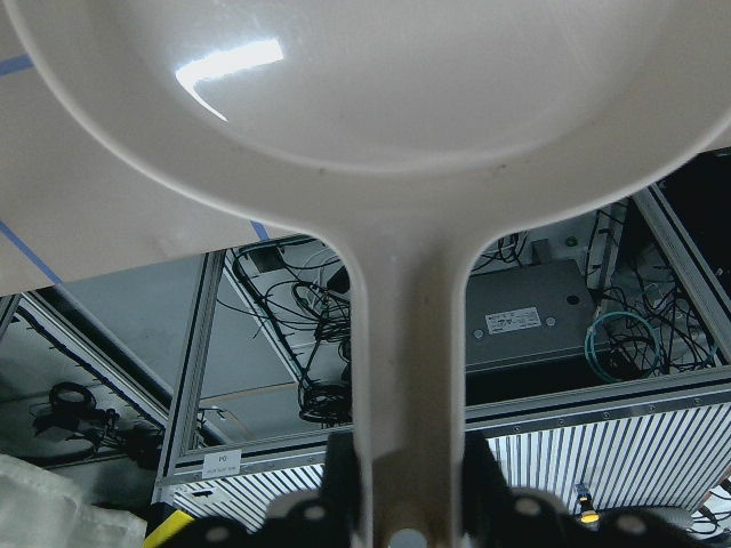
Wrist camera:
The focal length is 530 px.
[request] Need depth of the surface at (353, 241) from the camera.
[reply] I'd estimate 15.6 cm.
[request] Need depth of the surface at (150, 335) from the camera.
[reply] I'd estimate 191.3 cm.
[request] Need depth of the surface at (658, 393) from the camera.
[reply] I'd estimate 92.3 cm.
